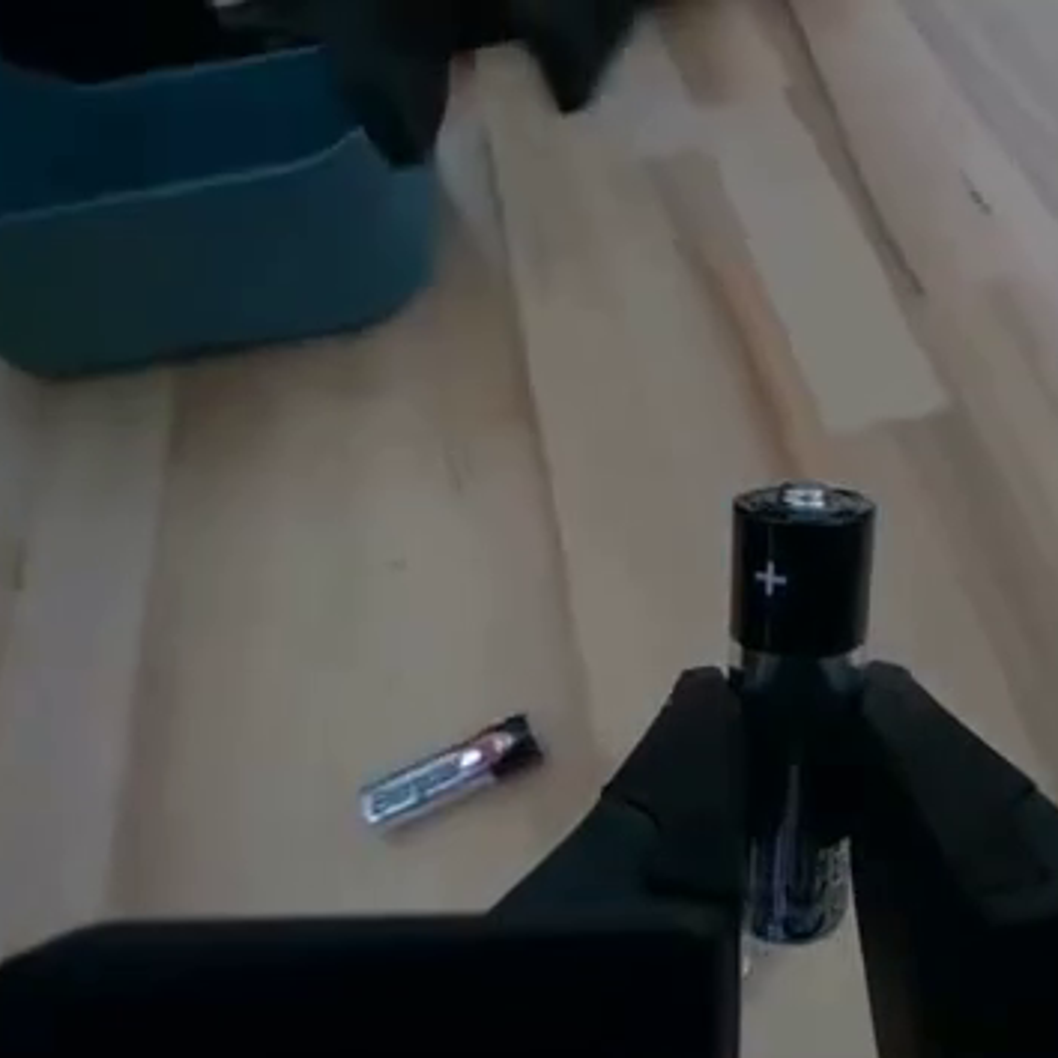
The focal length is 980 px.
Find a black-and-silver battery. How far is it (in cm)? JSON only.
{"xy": [802, 521], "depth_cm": 9.3}
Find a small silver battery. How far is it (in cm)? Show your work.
Location: (476, 763)
Edge pixels: (363, 814), (534, 736)
Span in pixels = sqrt((534 - 363)^2 + (814 - 736)^2) = 188 px
Physical span ≈ 5.1 cm
Depth = focal length * physical span / span in pixels = 980 * 5.1 / 188 = 26.6 cm
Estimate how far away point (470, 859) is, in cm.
25.4
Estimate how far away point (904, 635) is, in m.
0.27
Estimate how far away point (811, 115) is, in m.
0.42
